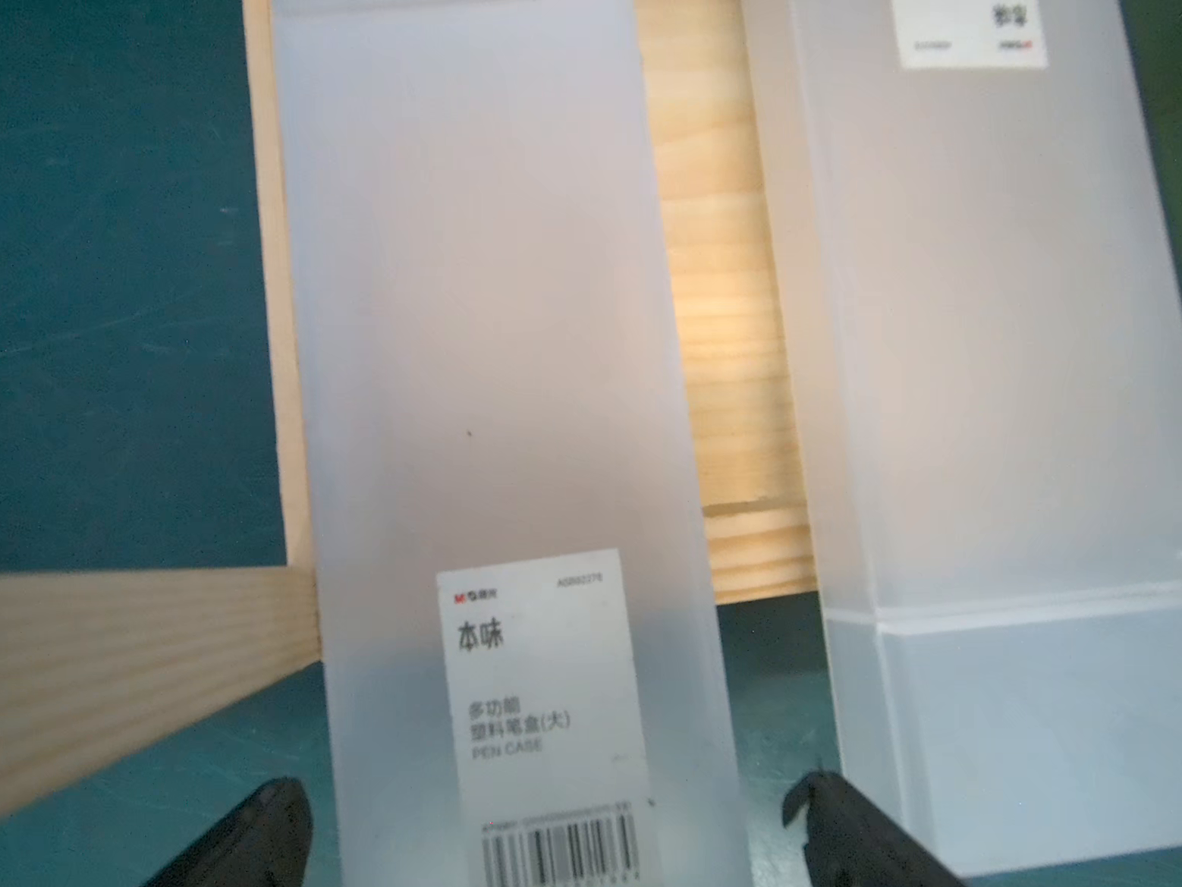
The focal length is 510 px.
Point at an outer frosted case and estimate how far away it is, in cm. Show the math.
Position in the image: (1018, 517)
Opposite edges: (953, 70), (1073, 859)
Apparent size = sqrt((1073 - 953)^2 + (859 - 70)^2) = 798 px
Actual size ≈ 15.0 cm
Distance from the camera = focal length * actual size / apparent size = 510 * 15.0 / 798 = 9.6 cm
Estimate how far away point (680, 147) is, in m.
0.135
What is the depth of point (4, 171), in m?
0.140
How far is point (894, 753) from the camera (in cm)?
9.2
